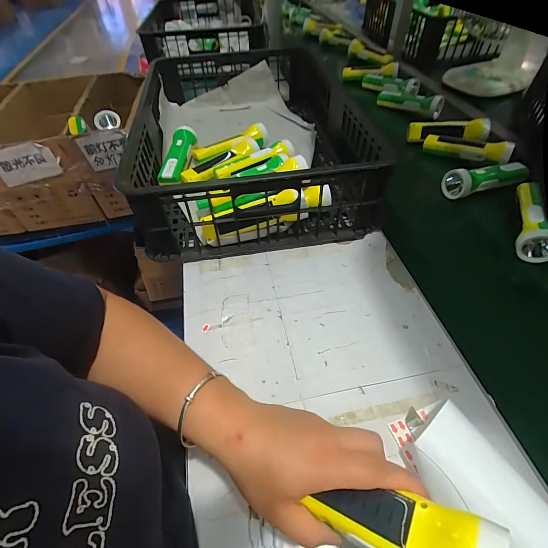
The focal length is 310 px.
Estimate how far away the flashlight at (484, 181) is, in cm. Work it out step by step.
Edge pixels: (441, 190), (527, 167)
Physical size ~ 16.1 cm
Size in the image = sqrt((527 - 441)**2 + (190 - 167)**2) = 89 px
Depth = focal length * physical size / size in the image = 310 * 16.1 / 89 = 56.1 cm
